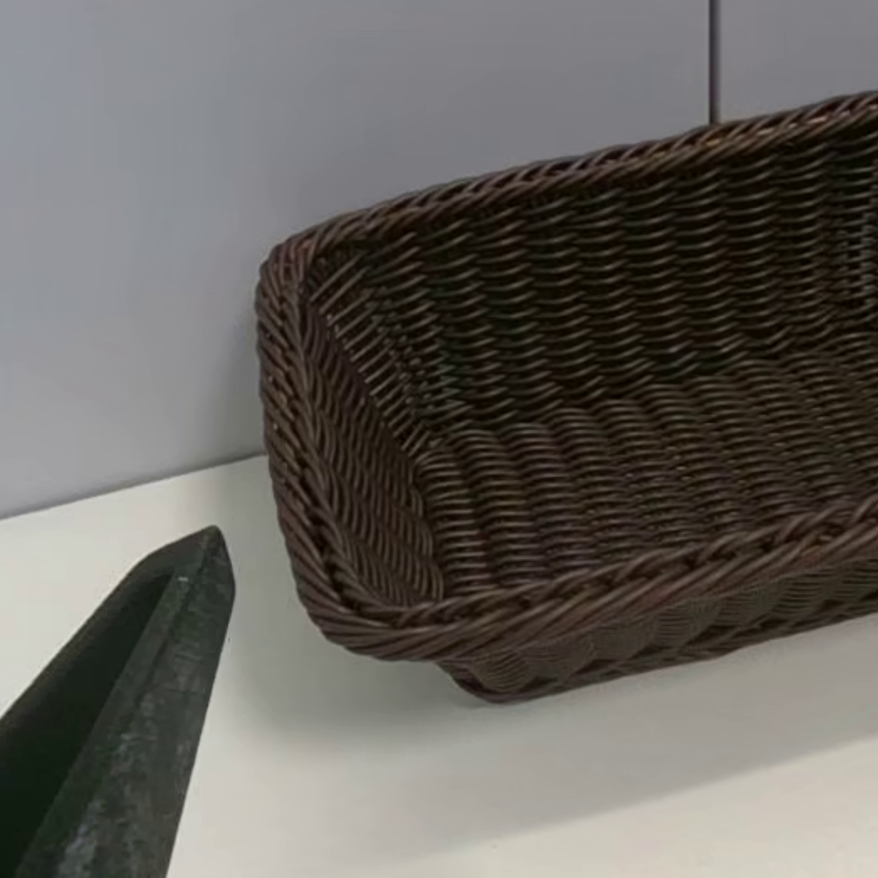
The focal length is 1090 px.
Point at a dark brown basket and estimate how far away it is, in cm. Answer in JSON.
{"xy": [719, 381], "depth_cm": 46.3}
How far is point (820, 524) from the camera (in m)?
0.301
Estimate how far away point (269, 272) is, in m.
0.387
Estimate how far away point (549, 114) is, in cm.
39.1
